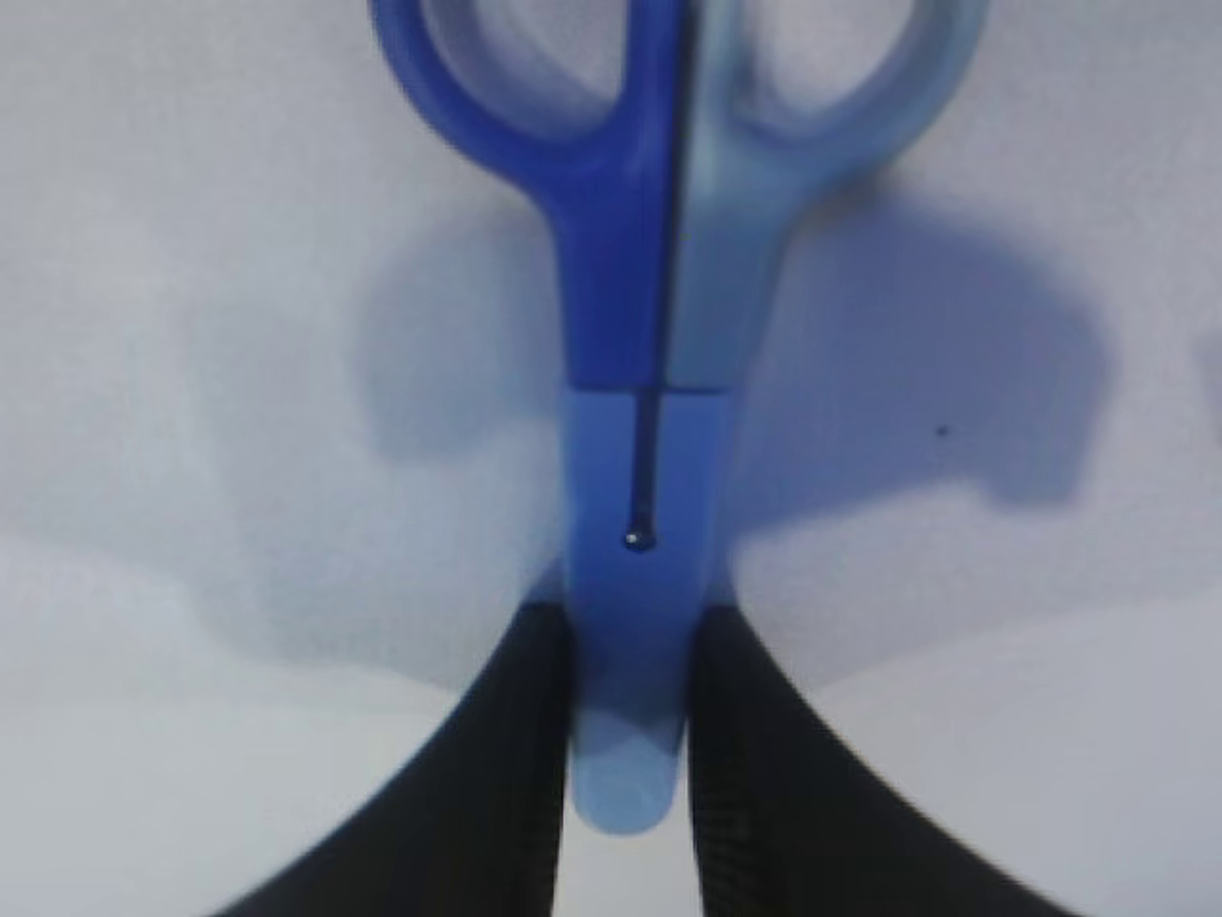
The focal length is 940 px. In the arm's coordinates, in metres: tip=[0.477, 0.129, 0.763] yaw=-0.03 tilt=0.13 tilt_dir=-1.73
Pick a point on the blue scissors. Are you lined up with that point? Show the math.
Blue scissors: pixel (650, 384)
Going straight down, the gripper lands at: (630, 674)
Error right in the picture ≈ 0.001 m
Error up in the picture ≈ 0.045 m
Picture right, in the arm's axes = (cos(yaw), sin(yaw)) = (cos(-0.03), sin(-0.03)) = (1.000, -0.030)
Picture up, in the arm's axes = (-sin(yaw), cos(yaw)) = (0.030, 1.000)
Move = error right * picture right + error up * picture up = 0.001 * (1.000, -0.030) + 0.045 * (0.030, 1.000) = (0.002, 0.045) m
New position = tip + move = (0.477, 0.129) + (0.002, 0.045) = (0.479, 0.174) m
Distance to move = sqrt(0.002^2 + 0.045^2) = 0.045 m
Lined up (within 0.02 m)? 0.045 >= 0.02, so no
